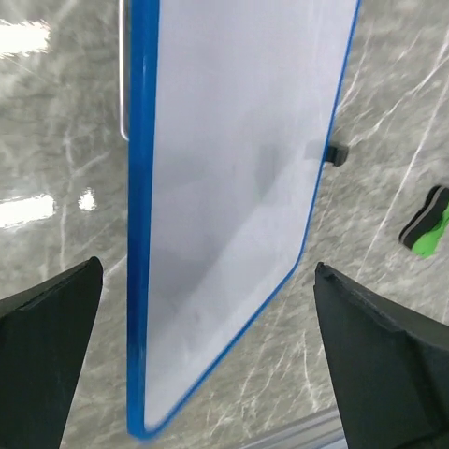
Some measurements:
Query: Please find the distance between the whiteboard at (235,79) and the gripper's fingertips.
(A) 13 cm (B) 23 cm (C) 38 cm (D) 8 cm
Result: D
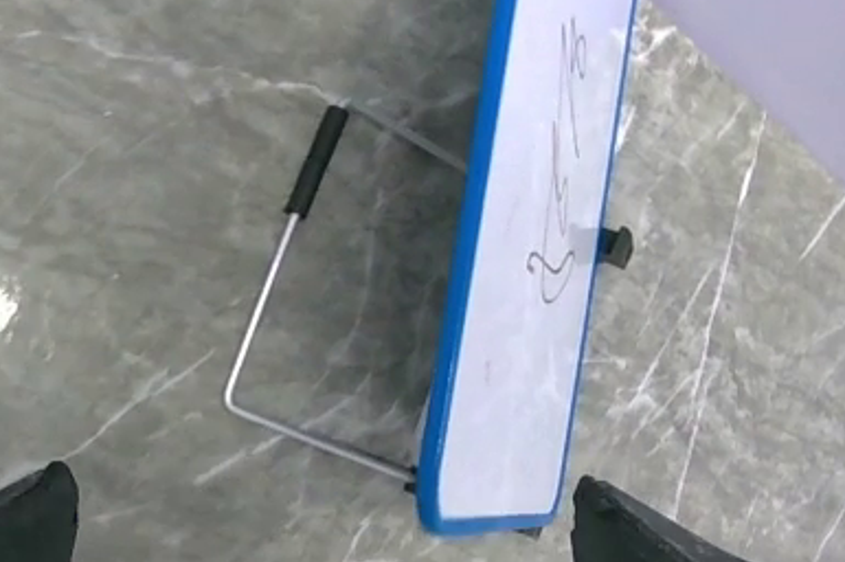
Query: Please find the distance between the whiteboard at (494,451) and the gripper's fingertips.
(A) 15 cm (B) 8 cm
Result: A
